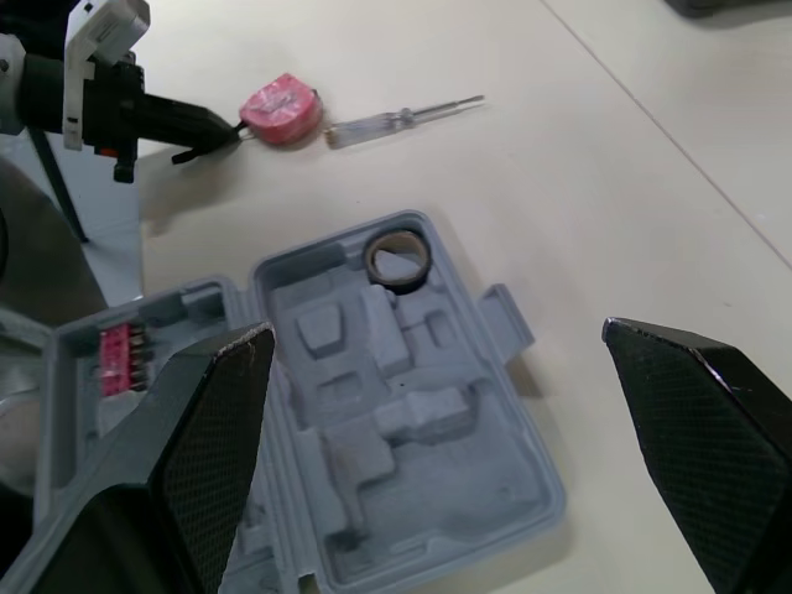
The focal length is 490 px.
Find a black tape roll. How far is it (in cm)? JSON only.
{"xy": [397, 241], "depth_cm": 31.6}
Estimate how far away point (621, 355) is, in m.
0.10
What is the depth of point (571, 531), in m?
0.23
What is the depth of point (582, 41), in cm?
42.7
